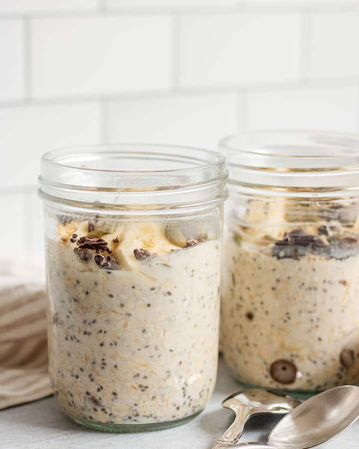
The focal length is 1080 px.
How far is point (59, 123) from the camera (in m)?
0.69
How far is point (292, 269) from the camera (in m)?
0.53
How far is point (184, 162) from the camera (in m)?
0.55
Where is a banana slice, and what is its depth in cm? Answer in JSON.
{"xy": [142, 242], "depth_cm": 48.6}
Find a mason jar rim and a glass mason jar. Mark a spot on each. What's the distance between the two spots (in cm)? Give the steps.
Mason jar rim: at (134, 174), depth ≈ 48.7 cm
Glass mason jar: at (133, 282), depth ≈ 48.6 cm
Difference across the image ≈ 4.8 cm
Depth difference = 48.7 - 48.6 = 0.1 cm
Total distance = sqrt(difference across the image^2 + depth difference^2) = sqrt(4.8^2 + 0.1^2) = 4.8 cm
